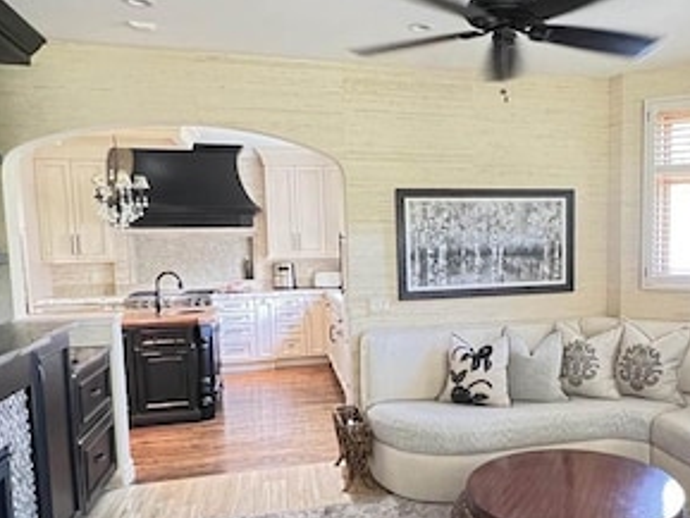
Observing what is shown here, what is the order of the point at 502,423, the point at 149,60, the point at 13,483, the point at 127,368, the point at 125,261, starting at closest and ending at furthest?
1. the point at 13,483
2. the point at 502,423
3. the point at 149,60
4. the point at 127,368
5. the point at 125,261

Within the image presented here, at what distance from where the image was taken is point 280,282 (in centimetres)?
817

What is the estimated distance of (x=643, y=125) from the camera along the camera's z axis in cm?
424

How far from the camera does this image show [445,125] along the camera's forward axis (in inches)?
174

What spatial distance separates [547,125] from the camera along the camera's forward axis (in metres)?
4.47

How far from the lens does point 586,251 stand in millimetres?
4543

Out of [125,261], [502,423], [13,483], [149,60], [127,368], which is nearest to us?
[13,483]

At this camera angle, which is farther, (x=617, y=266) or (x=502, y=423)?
(x=617, y=266)

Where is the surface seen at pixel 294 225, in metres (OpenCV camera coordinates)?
(-0.52, -0.39, 8.07)

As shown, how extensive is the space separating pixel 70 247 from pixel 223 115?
413 centimetres

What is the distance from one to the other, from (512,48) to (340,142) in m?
1.94

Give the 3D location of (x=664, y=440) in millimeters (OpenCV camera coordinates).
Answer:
(1839, 1042, 3297)

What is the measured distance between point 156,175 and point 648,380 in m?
5.52

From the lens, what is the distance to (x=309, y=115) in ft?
14.1

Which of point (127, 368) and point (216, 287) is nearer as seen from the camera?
point (127, 368)

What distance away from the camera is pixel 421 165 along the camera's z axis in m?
4.41

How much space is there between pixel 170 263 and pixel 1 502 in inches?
216

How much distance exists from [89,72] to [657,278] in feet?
12.6

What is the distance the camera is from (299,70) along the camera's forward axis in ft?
14.0

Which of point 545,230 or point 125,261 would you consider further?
point 125,261

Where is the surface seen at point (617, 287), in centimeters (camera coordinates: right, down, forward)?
(205, 21, 444)

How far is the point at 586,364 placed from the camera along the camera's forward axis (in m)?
3.81

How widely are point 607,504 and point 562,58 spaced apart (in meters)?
2.82
